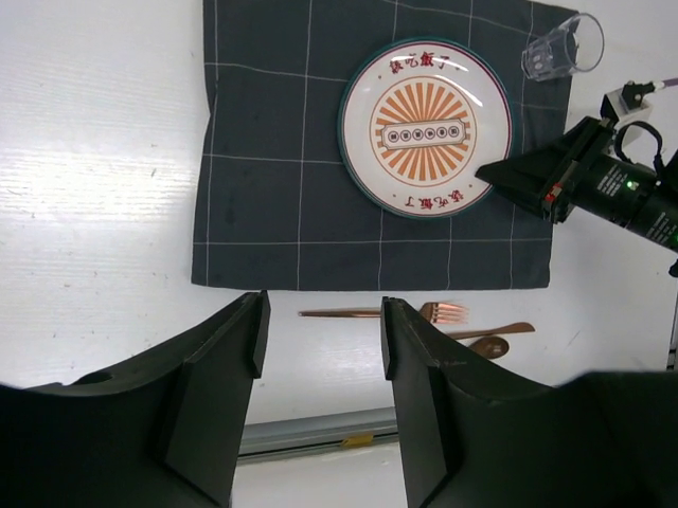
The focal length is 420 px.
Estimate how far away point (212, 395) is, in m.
0.097
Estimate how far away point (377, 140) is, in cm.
46.8
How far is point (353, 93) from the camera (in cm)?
44.5
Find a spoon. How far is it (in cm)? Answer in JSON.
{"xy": [493, 346], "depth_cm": 55.7}
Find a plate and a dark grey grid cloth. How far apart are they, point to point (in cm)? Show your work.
Plate: pixel (425, 115), depth ≈ 48.3 cm
Dark grey grid cloth: pixel (286, 221), depth ≈ 44.8 cm
Offset in the image plane ≈ 20.2 cm
Depth offset = 48.3 - 44.8 = 3.5 cm
Total distance = √(offset in the image plane² + depth offset²) = √(20.2² + 3.5²) = 20.5 cm
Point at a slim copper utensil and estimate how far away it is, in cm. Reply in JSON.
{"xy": [521, 327], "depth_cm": 58.5}
